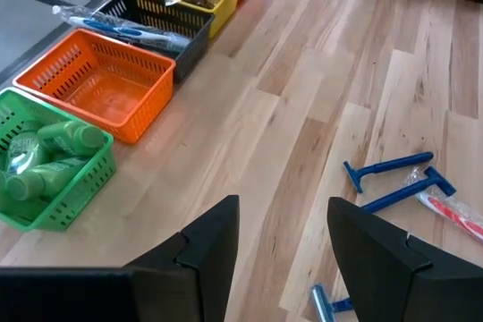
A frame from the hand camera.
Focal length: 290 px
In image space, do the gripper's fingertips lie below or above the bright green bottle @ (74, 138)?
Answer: below
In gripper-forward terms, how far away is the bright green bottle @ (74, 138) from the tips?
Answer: 17 cm
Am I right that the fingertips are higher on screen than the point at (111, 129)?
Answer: nope
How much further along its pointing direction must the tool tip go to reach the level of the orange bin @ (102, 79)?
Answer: 32 cm
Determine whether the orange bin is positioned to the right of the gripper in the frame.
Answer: nope
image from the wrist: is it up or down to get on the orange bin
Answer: up
